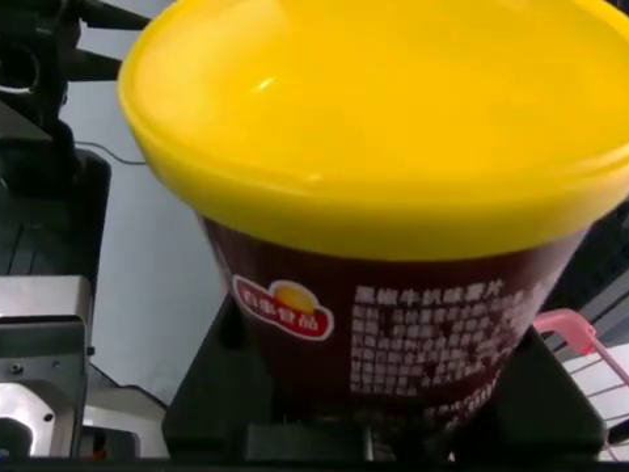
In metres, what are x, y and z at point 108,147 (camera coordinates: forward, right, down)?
(1.437, -0.685, -0.294)

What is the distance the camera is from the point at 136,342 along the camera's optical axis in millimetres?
1065

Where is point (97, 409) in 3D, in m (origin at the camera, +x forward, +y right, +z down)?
(0.741, -0.371, 0.298)

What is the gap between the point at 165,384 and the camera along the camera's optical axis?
39.75 inches

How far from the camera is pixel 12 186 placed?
0.45 m

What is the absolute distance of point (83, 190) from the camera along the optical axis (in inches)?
19.32

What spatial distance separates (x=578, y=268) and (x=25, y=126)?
23.38 inches

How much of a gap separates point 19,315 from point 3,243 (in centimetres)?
8.7

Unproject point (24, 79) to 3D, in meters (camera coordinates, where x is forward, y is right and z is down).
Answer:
(0.376, -0.252, -0.136)

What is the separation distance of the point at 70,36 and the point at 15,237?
0.669 feet

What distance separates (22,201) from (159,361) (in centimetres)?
67.6

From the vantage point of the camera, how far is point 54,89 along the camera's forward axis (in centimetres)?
38.9

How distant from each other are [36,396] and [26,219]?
191 mm

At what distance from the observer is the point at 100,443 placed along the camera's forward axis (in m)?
0.74

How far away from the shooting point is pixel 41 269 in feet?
1.39

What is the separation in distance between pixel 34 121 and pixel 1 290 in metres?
0.16

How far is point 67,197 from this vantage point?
47.7cm

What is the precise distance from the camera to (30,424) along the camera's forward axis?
0.34m
